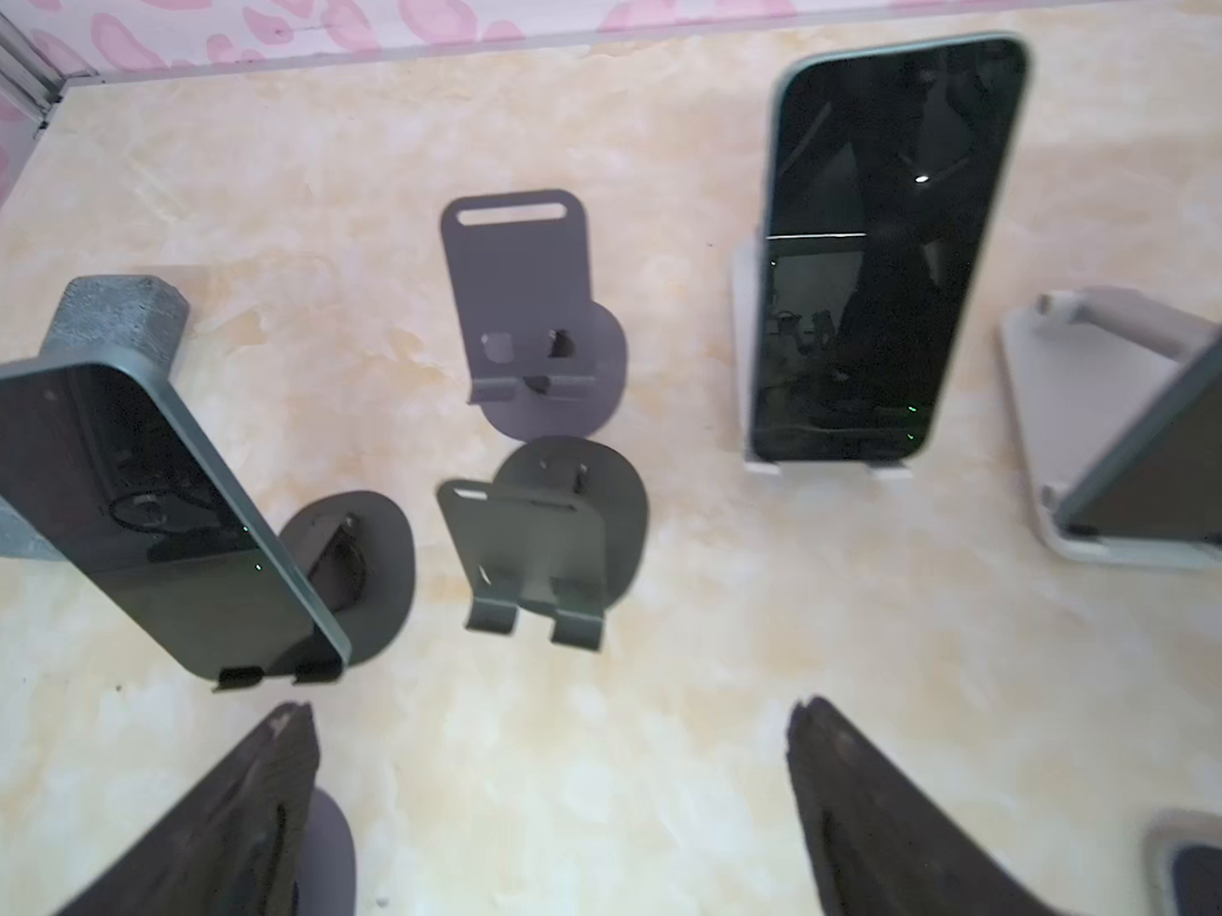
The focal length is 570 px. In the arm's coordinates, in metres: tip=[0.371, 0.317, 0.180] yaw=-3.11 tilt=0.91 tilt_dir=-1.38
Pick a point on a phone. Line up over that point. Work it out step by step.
Phone: pixel (895, 121)
Going straight down, the gripper lands at: (627, 708)
Error right in the image ≈ 0.100 m
Error up in the image ≈ 0.156 m
Image right, in the arm's axes = (cos(yaw), sin(yaw)) = (cos(-3.11), sin(-3.11)) = (-1.000, -0.032)
Image up, in the arm's axes = (-sin(yaw), cos(yaw)) = (0.032, -1.000)
Move = error right * image right + error up * image up = 0.100 * (-1.000, -0.032) + 0.156 * (0.032, -1.000) = (-0.095, -0.159) m
Goal = tip + move = (0.371, 0.317) + (-0.095, -0.159) = (0.276, 0.158) m
Distance to move = sqrt((-0.095)^2 + (-0.159)^2) = 0.185 m
Lined up to begin with (within 0.02 m)? 0.185 >= 0.02, so no
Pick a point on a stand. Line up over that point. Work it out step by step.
Stand: pixel (549, 528)
Going straight down, the gripper lands at: (627, 708)
Error right in the image ≈ -0.017 m
Error up in the image ≈ 0.054 m
Image right, in the arm's axes = (cos(yaw), sin(yaw)) = (cos(-3.11), sin(-3.11)) = (-1.000, -0.032)
Image up, in the arm's axes = (-sin(yaw), cos(yaw)) = (0.032, -1.000)
Move = error right * image right + error up * image up = -0.017 * (-1.000, -0.032) + 0.054 * (0.032, -1.000) = (0.019, -0.053) m
Goal = tip + move = (0.371, 0.317) + (0.019, -0.053) = (0.390, 0.264) m
Distance to move = sqrt(0.019^2 + (-0.053)^2) = 0.056 m
Lined up to begin with (within 0.02 m)? 0.056 >= 0.02, so no
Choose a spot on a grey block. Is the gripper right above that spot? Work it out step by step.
Grey block: pixel (131, 312)
Going straight down, the gripper lands at: (627, 708)
Error right in the image ≈ -0.283 m
Error up in the image ≈ 0.196 m
Image right, in the arm's axes = (cos(yaw), sin(yaw)) = (cos(-3.11), sin(-3.11)) = (-1.000, -0.032)
Image up, in the arm's axes = (-sin(yaw), cos(yaw)) = (0.032, -1.000)
Move = error right * image right + error up * image up = -0.283 * (-1.000, -0.032) + 0.196 * (0.032, -1.000) = (0.289, -0.187) m
Goal = tip + move = (0.371, 0.317) + (0.289, -0.187) = (0.660, 0.130) m
Distance to move = sqrt(0.289^2 + (-0.187)^2) = 0.344 m
Lined up (within 0.02 m)? 0.344 >= 0.02, so no
